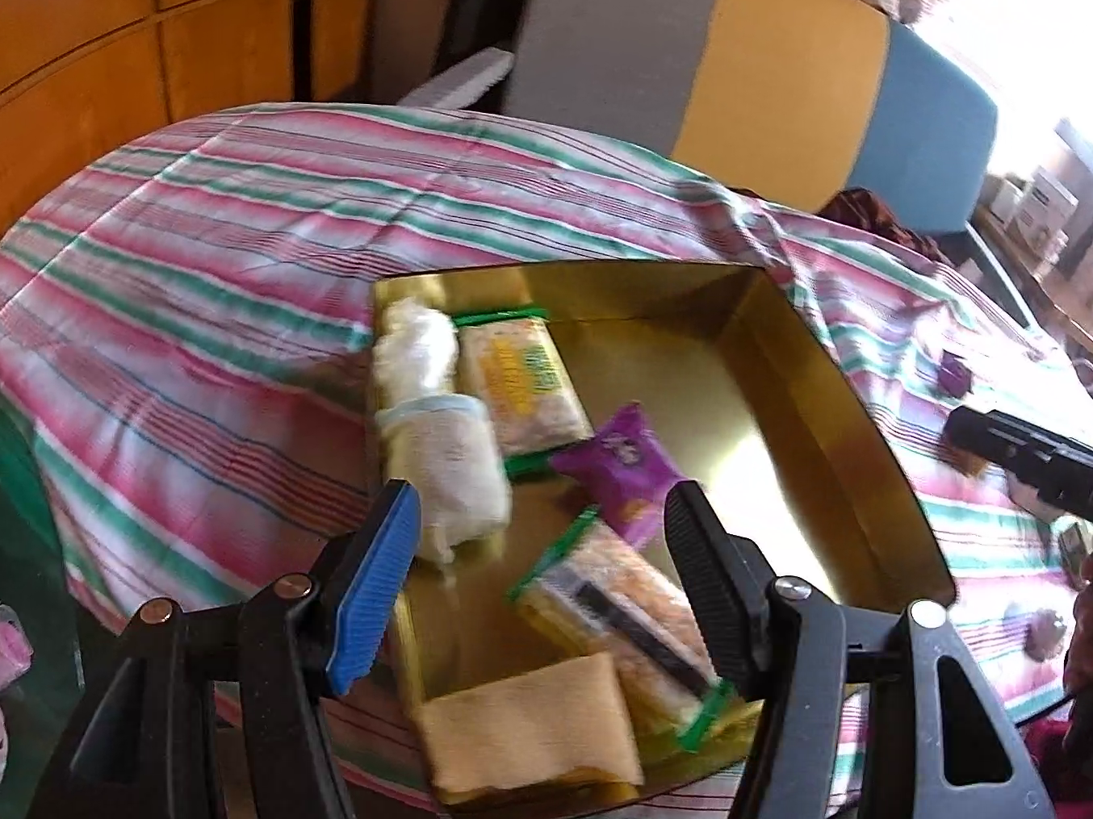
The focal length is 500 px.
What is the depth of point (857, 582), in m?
0.23
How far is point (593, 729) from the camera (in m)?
0.14
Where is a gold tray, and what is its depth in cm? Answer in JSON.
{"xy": [834, 373], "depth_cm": 28.2}
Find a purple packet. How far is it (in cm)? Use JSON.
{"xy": [620, 466], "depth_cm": 23.7}
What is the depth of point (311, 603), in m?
0.07
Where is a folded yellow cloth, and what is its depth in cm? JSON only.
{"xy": [531, 720], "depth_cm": 13.5}
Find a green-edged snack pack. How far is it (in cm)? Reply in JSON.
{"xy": [524, 385], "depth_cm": 27.4}
